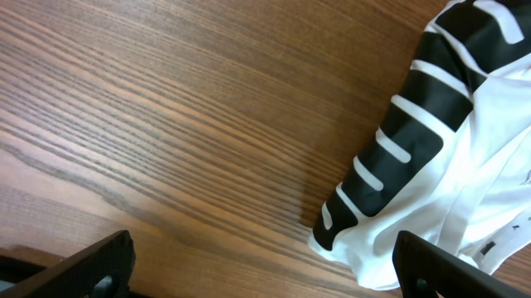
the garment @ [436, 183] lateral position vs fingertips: Right by 0.123 metres.
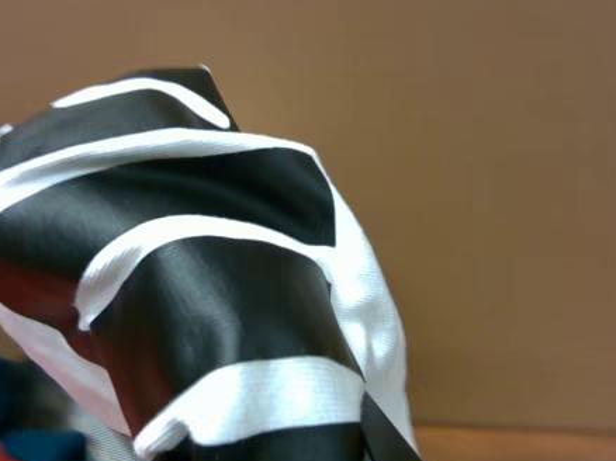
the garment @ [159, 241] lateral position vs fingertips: Left by 0.024 metres.
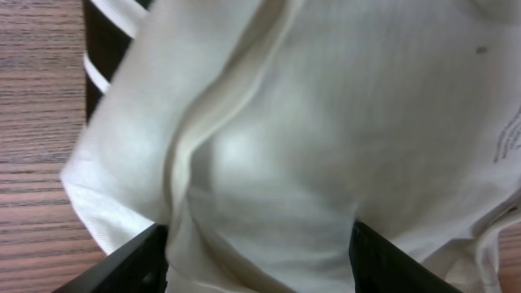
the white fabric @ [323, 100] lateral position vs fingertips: Right by 0.018 metres.
